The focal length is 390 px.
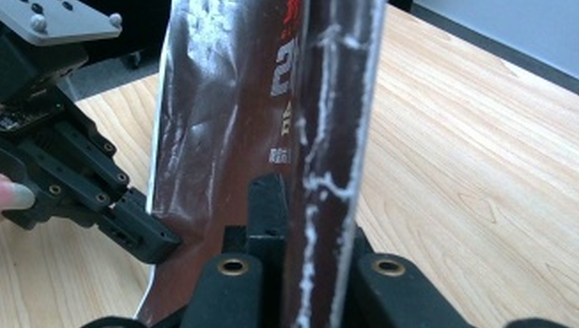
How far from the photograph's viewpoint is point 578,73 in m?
1.31

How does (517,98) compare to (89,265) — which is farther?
(517,98)

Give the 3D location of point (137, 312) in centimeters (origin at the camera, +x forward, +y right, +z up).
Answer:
(22.1, -9.2, -9.0)

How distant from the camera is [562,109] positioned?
365 mm

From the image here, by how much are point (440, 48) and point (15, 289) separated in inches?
17.82

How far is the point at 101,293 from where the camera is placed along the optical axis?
9.07 inches

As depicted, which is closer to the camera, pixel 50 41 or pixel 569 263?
pixel 50 41

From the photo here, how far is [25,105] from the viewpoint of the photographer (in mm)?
180

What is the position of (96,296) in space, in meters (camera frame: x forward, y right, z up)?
(0.229, -0.122, -0.084)

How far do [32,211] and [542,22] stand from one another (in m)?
1.56

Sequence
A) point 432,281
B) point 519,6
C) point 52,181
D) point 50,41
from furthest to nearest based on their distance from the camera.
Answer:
point 519,6 → point 432,281 → point 52,181 → point 50,41

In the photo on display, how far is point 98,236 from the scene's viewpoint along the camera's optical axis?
10.27 inches

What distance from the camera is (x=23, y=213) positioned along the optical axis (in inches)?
6.73

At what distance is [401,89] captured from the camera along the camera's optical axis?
387mm

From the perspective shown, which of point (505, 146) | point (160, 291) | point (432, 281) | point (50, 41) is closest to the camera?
point (50, 41)

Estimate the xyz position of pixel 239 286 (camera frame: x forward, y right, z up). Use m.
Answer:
(0.064, -0.008, -0.021)

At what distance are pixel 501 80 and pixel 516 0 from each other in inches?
47.40

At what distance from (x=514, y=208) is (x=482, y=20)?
1.43 m

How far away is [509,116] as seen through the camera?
35.9cm

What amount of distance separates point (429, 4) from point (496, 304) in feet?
5.39

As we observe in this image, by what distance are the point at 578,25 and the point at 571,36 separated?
0.03 metres

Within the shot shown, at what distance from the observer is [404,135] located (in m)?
0.34

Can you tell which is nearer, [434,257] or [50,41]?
[50,41]
